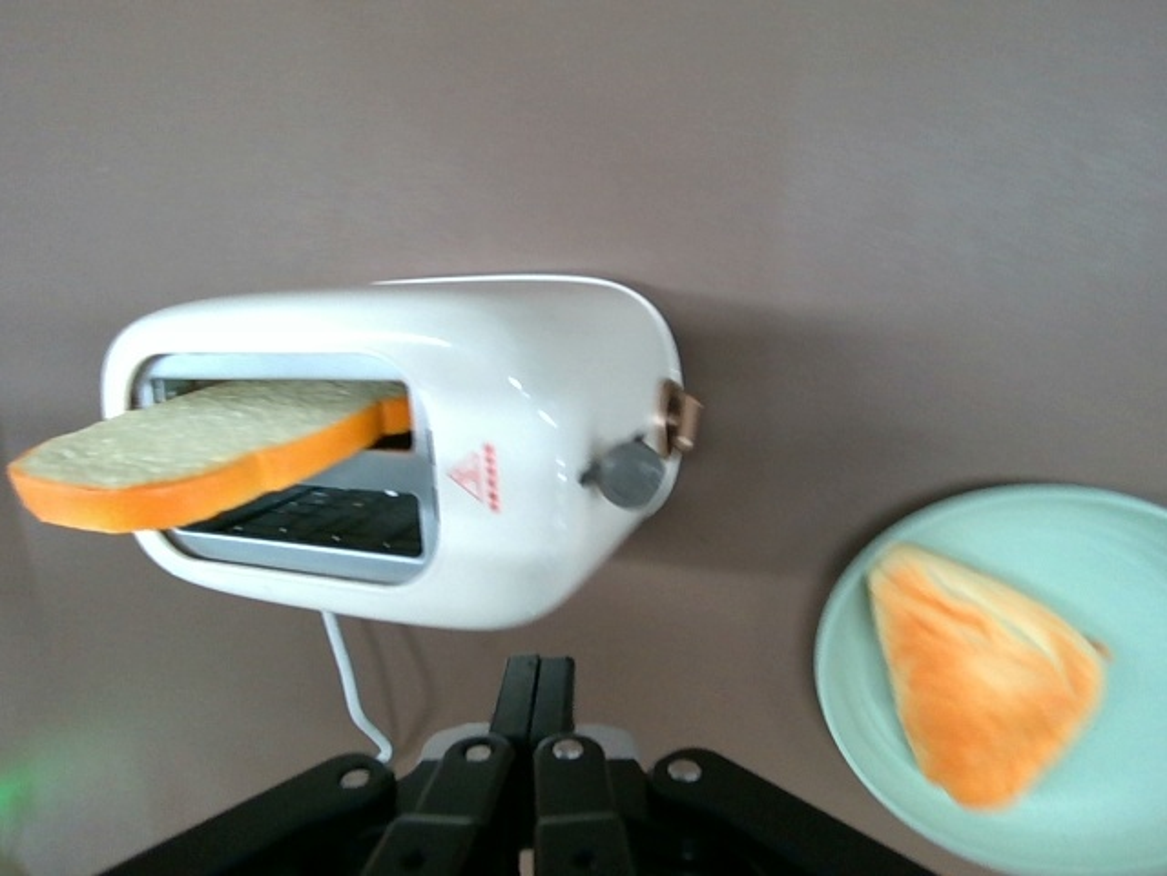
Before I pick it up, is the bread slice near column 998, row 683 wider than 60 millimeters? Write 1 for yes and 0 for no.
1
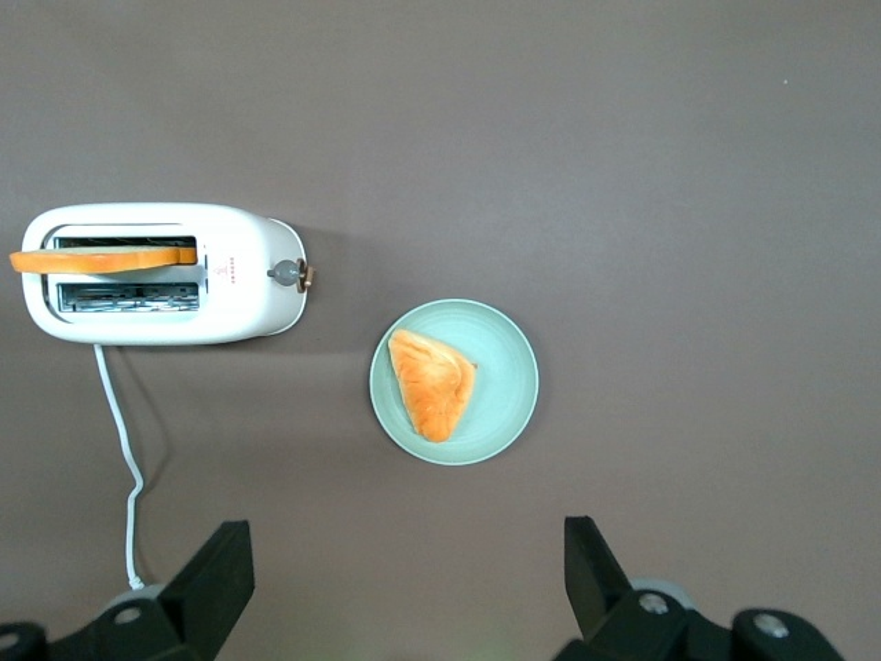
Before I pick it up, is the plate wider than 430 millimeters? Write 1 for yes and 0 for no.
0
